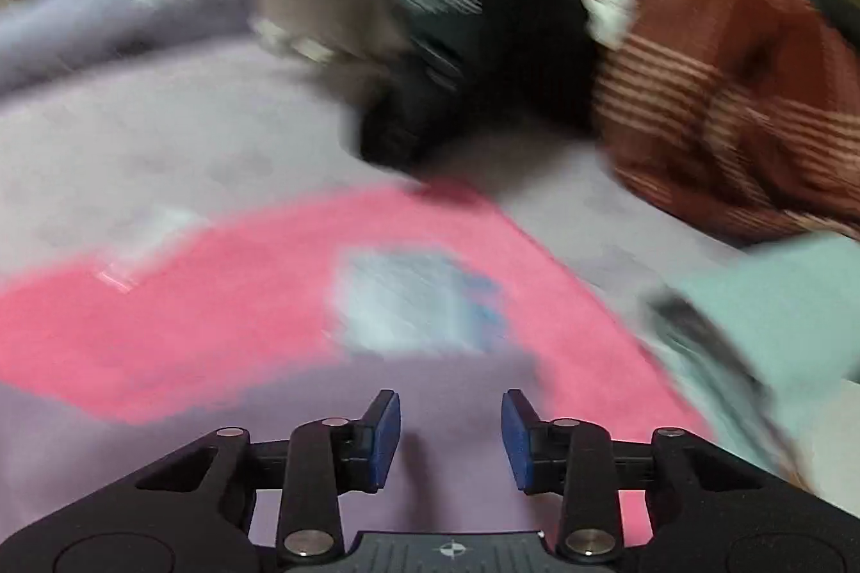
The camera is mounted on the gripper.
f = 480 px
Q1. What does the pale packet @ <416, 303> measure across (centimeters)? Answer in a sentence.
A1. The span of the pale packet @ <416, 303> from edge to edge is 9.2 centimeters.

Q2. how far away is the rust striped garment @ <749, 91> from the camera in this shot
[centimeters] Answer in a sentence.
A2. Measured from the camera, the rust striped garment @ <749, 91> is 33.2 centimeters away.

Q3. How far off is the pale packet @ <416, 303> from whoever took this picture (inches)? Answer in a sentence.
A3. Along the camera's viewing axis, the pale packet @ <416, 303> is 10.4 inches out.

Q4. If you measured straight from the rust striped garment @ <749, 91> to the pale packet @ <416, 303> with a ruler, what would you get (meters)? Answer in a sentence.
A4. The vector from the rust striped garment @ <749, 91> to the pale packet @ <416, 303> has a length of 0.334 meters.

